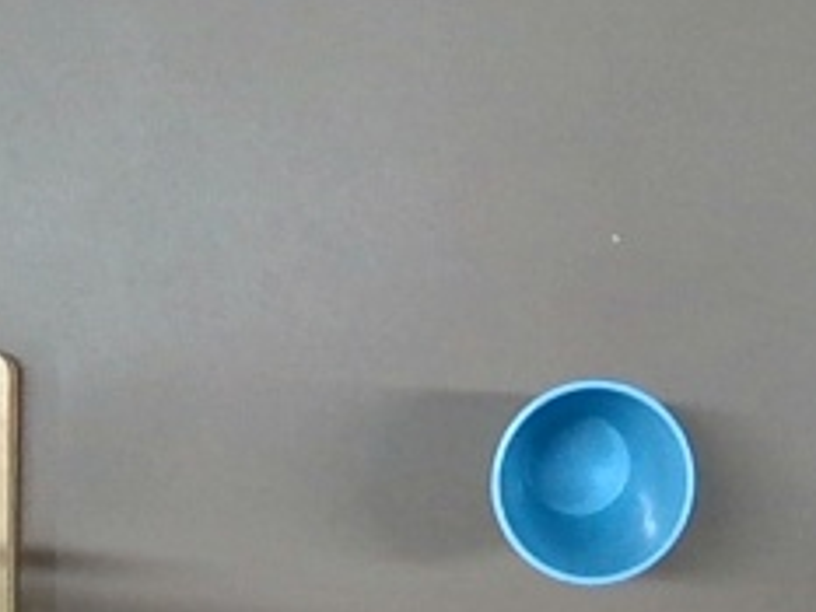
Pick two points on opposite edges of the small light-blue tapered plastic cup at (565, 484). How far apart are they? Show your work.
Real size ≈ 8.6 cm
Opposite edges: (492, 484), (695, 484)
Apparent size = 695 - 492 = 203 px
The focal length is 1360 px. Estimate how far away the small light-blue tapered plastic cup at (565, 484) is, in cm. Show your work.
Depth = focal length · real size / apparent size = 1360 · 8.6 / 203 = 57.6 cm
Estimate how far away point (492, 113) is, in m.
0.614
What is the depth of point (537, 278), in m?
0.620
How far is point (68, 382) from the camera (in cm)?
63.2
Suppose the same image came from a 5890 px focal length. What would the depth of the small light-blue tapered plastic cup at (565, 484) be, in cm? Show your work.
Depth = focal length · real size / apparent size = 5890 · 8.6 / 203 = 249.5 cm
